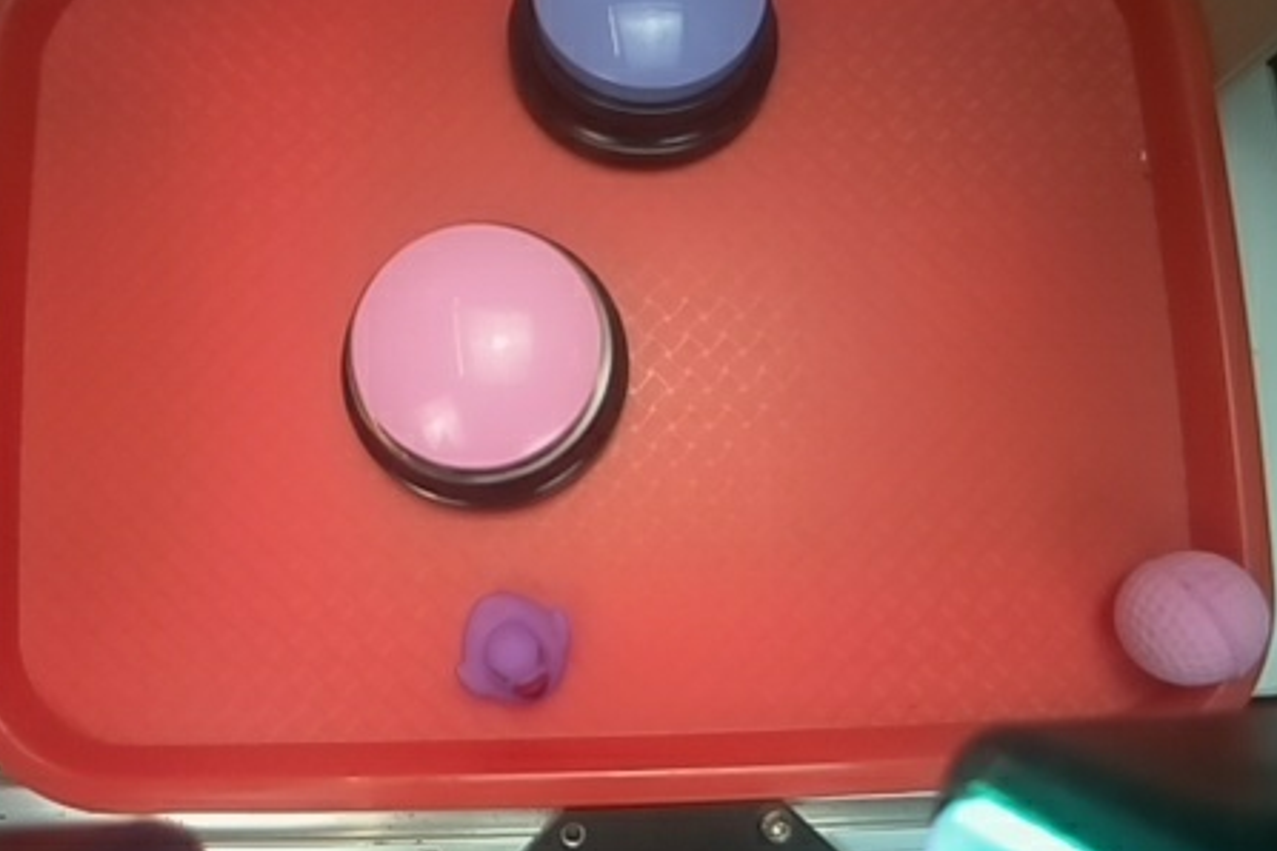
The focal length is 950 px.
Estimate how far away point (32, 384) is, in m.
0.303
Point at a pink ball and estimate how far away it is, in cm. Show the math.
Position in the image: (1195, 621)
Edges: (1112, 619), (1269, 619)
Apparent span = 1269 - 1112 = 157 px
Physical span ~ 4.5 cm
Depth = focal length * physical span / apparent span = 950 * 4.5 / 157 = 27.2 cm
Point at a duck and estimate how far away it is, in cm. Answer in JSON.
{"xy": [515, 646], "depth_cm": 27.1}
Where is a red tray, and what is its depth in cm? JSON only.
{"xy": [929, 212], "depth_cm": 31.8}
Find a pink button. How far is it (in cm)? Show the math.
Position in the image: (481, 358)
Edges: (484, 224), (484, 495)
Apparent span = 495 - 224 = 271 px
Physical span ~ 7.9 cm
Depth = focal length * physical span / apparent span = 950 * 7.9 / 271 = 27.7 cm
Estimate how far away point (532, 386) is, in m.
0.267
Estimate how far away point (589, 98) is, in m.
0.298
